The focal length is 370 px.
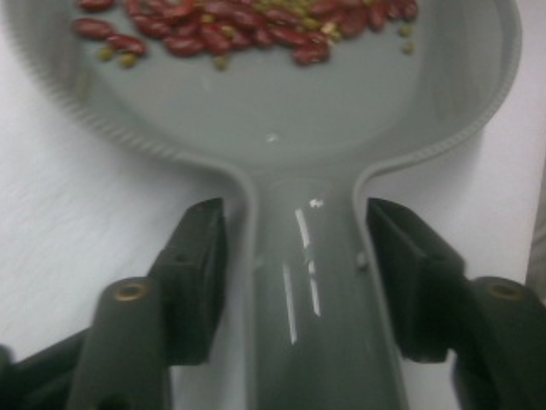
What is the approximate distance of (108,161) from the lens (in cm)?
12.4

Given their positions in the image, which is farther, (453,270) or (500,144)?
(500,144)

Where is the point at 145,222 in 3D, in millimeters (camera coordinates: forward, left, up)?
(113, 40, -6)

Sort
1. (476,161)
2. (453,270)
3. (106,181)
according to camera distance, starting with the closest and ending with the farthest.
(453,270) < (106,181) < (476,161)

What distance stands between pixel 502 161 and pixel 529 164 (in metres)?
0.011

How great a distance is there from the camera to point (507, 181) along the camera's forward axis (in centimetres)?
14.9

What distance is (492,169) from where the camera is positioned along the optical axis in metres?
0.151

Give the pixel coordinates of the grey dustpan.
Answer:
(282, 111)

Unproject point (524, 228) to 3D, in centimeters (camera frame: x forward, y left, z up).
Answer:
(14.1, -9.4, -0.9)

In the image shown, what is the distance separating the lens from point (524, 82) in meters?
0.175

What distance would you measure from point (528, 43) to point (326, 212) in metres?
0.163

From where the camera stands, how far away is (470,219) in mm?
141

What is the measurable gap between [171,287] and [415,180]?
4.02 inches

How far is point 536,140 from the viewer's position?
16.0 centimetres

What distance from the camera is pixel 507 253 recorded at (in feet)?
0.447

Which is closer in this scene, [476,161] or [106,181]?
[106,181]

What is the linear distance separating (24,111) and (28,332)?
81 millimetres

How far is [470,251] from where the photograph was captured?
0.136 meters
